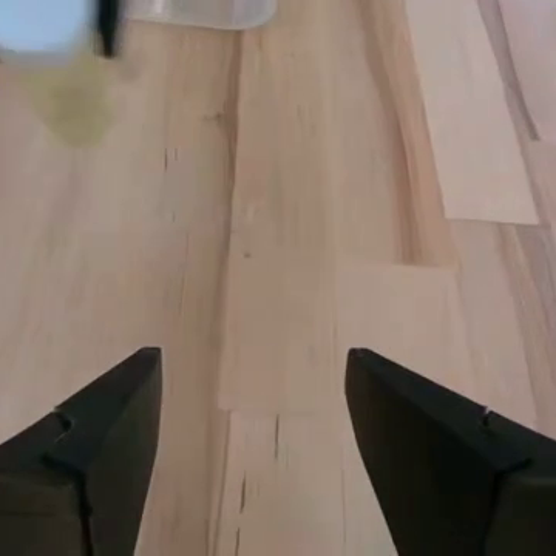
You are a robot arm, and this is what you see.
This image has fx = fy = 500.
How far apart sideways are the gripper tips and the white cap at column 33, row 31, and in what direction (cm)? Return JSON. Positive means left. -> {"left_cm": 4.8}
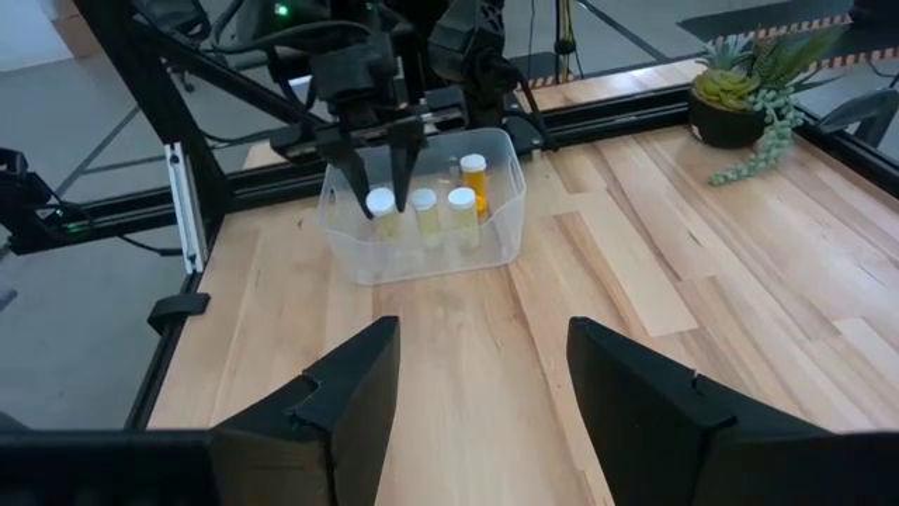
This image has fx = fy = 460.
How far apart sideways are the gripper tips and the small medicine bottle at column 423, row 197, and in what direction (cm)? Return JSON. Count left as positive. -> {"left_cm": 3.4}
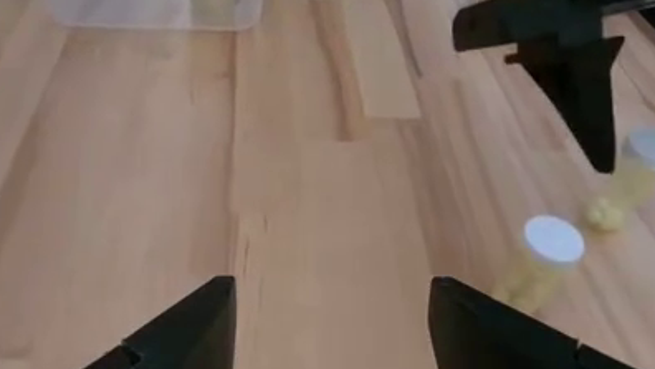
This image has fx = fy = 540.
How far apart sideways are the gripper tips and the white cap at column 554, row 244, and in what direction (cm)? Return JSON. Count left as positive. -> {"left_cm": -10.6}
